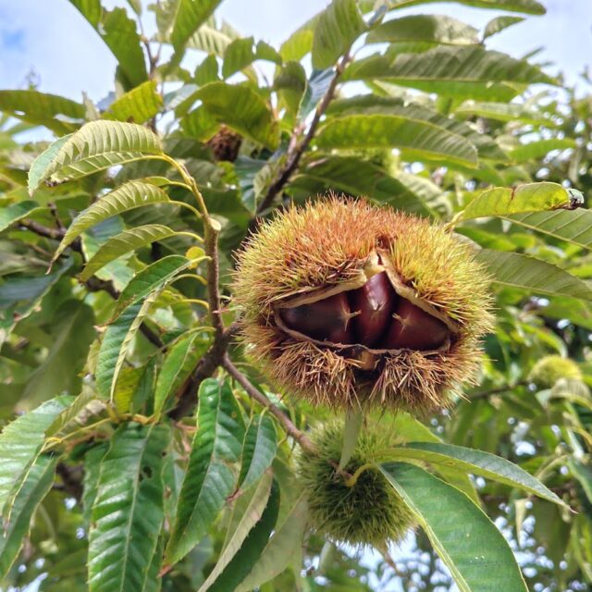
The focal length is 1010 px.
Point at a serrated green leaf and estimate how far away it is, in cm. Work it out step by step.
Position in the image: (451, 73)
Edge pixels: (348, 67), (553, 80)
Span in the image = √((553 − 348)² + (80 − 67)²) = 205 px
Real span ≈ 11.4 cm
Distance = focal length × real span / span in the image = 1010 × 11.4 / 205 = 56.2 cm
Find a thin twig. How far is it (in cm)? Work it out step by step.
Position in the image: (299, 148)
Edge pixels: (251, 229), (349, 54)
Span in the image = √((349 − 251)² + (229 − 54)²) = 201 px
Real span ≈ 11.3 cm
Distance = focal length × real span / span in the image = 1010 × 11.3 / 201 = 56.8 cm
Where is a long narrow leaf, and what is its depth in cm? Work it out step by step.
Position in the image: (208, 467)
Edge pixels: (178, 560), (228, 384)
Span in the image = √((228 − 178)² + (560 − 384)²) = 183 px
Real span ≈ 7.5 cm
Distance = focal length × real span / span in the image = 1010 × 7.5 / 183 = 41.4 cm
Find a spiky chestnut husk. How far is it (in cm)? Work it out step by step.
Position in the image: (362, 332)
Edge pixels: (236, 271), (480, 338)
Span in the image = √((480 − 236)² + (338 − 271)²) = 253 px
Real span ≈ 9.7 cm
Distance = focal length × real span / span in the image = 1010 × 9.7 / 253 = 38.7 cm
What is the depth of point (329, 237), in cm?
38.4
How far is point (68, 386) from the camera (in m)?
0.551
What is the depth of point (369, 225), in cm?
39.3
